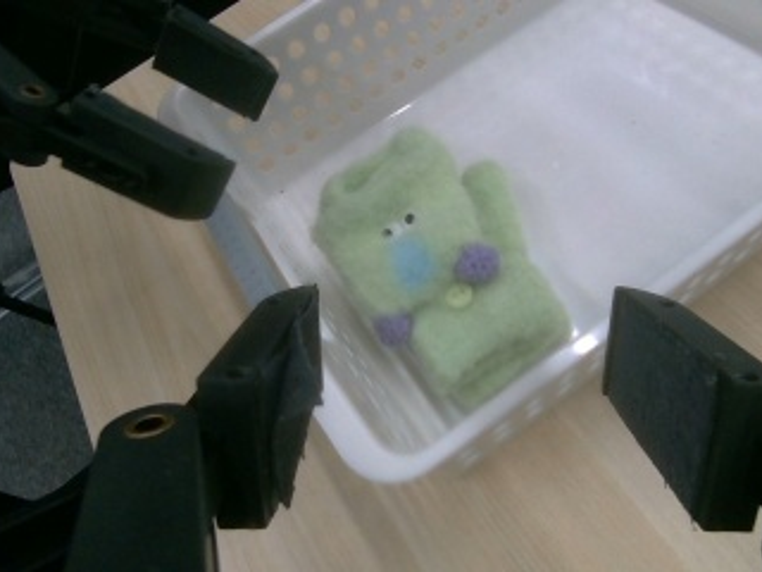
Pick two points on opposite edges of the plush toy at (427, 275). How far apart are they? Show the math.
True size: about 7.6 cm
Endpoints: (365, 315), (518, 218)
Apparent size = sqrt((518 - 365)^2 + (315 - 218)^2) = 181 px
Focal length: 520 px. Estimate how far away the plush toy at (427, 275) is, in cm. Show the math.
Depth = focal length * true size / apparent size = 520 * 7.6 / 181 = 21.8 cm
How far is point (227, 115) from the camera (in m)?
0.258
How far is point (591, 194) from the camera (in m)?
0.256
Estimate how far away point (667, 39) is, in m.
0.287
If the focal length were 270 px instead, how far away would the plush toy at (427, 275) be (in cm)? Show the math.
Depth = focal length * true size / apparent size = 270 * 7.6 / 181 = 11.3 cm
